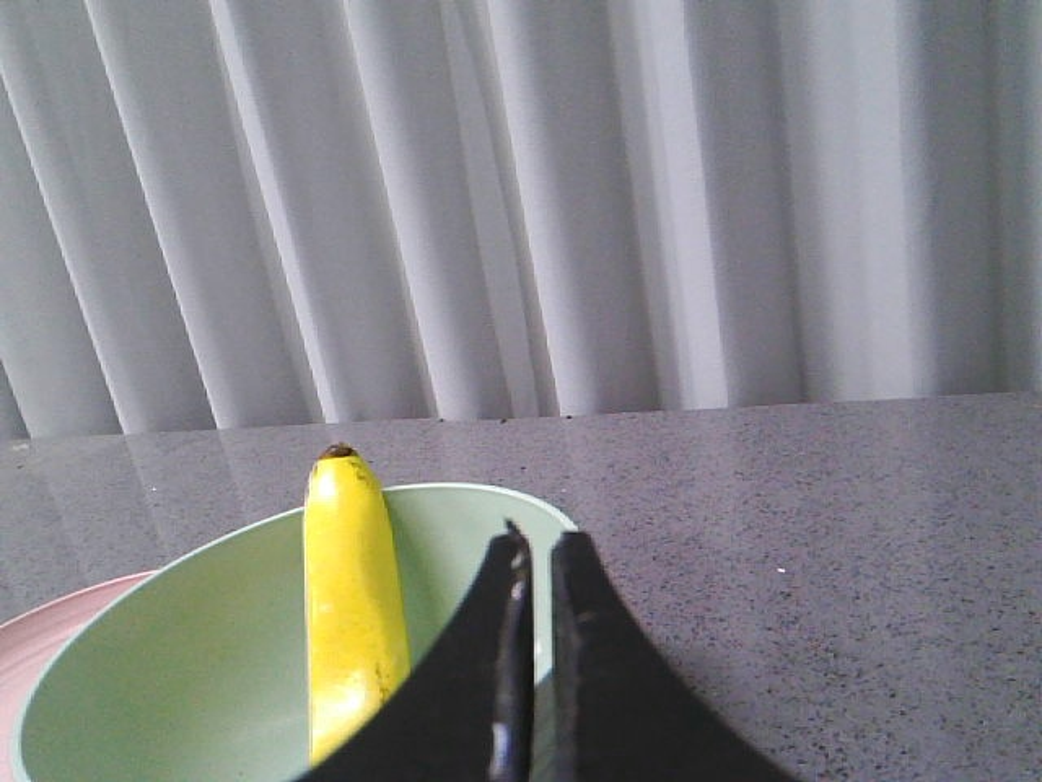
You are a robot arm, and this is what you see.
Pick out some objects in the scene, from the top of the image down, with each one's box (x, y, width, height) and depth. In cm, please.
- yellow toy banana: [303, 443, 106, 321], 32.2 cm
- light green bowl: [11, 484, 562, 298], 33.7 cm
- pink plate: [0, 572, 150, 210], 47.7 cm

